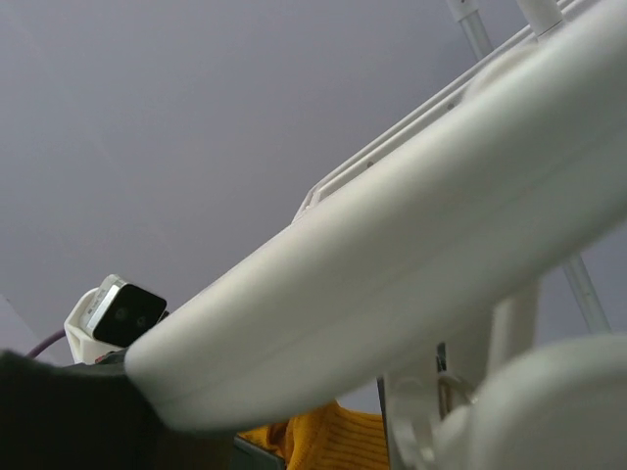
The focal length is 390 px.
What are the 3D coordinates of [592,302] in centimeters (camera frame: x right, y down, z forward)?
(36.0, 8.1, 49.3)

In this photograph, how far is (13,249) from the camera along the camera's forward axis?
71.7 centimetres

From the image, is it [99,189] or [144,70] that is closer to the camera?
[144,70]

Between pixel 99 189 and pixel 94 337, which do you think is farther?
pixel 99 189

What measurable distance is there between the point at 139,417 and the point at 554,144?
0.170 feet

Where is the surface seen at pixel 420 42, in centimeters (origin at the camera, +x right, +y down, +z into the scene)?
(13.4, -24.8, 48.0)

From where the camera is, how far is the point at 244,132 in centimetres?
56.0

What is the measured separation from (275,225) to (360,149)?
6.74 inches

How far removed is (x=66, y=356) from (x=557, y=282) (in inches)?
35.20

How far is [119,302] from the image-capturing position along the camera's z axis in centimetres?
25.1

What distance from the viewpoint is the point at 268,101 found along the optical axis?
540mm

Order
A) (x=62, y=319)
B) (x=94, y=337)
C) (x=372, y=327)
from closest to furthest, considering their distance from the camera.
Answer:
(x=372, y=327) < (x=94, y=337) < (x=62, y=319)

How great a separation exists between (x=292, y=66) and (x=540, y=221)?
0.53m

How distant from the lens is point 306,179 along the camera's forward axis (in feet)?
1.85

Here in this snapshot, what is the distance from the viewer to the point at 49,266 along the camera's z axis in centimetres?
71.3

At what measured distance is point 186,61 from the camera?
548 millimetres

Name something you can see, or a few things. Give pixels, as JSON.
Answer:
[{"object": "hanger", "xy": [411, 245]}]

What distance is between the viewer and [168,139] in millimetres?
587
